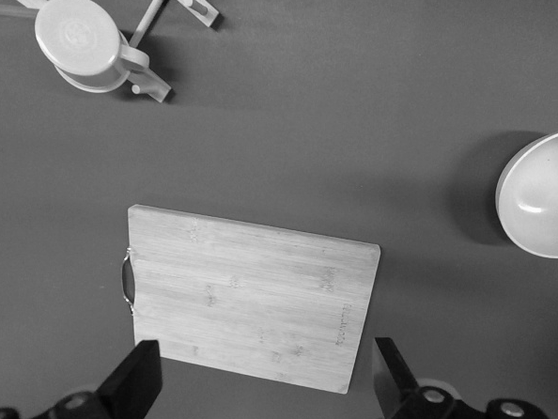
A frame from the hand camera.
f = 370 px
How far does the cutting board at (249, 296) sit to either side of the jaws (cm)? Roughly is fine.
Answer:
Left by 5 cm
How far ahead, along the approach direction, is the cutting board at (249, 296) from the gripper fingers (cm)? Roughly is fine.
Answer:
33 cm
